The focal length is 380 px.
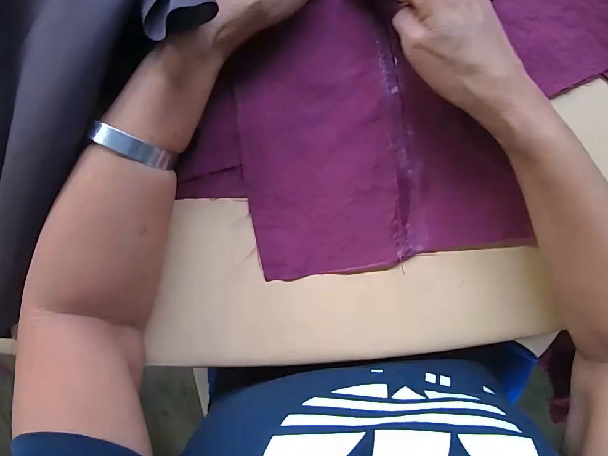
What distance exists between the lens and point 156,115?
17.4cm

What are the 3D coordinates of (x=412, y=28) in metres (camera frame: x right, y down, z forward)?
(0.054, -0.104, 0.170)

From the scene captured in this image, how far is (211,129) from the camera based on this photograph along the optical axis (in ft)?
0.72

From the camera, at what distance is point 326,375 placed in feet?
0.75

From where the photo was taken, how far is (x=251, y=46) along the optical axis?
0.688 feet

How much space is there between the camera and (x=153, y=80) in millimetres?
169

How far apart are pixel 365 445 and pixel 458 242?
0.14m

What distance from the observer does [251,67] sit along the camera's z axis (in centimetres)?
21.2

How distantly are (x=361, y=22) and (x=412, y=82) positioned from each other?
0.164ft

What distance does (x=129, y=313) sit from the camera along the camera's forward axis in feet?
0.67

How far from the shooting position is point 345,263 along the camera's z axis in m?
0.23

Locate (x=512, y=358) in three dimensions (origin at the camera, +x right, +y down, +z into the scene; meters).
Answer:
(0.227, 0.142, 0.350)

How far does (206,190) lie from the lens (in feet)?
0.74

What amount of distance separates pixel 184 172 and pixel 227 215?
0.04 metres

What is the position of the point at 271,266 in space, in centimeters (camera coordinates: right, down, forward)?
(-2.0, 2.4, 23.2)
